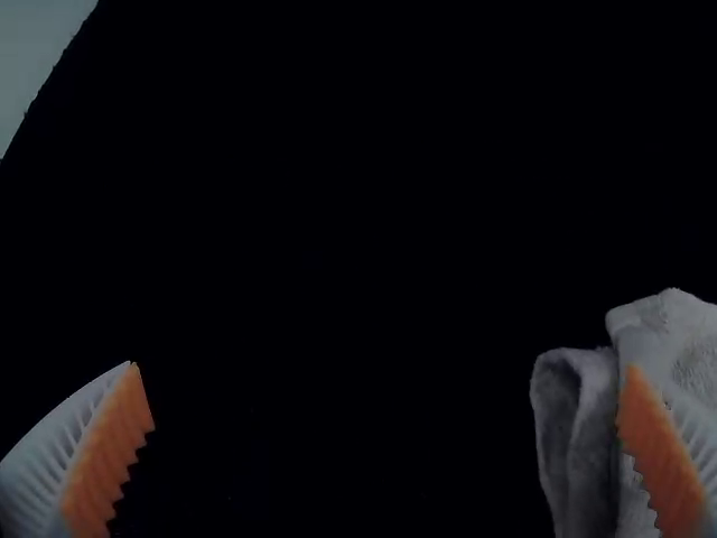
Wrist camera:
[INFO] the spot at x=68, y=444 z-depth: 9 cm
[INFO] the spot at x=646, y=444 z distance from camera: 10 cm
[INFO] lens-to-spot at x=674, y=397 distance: 9 cm
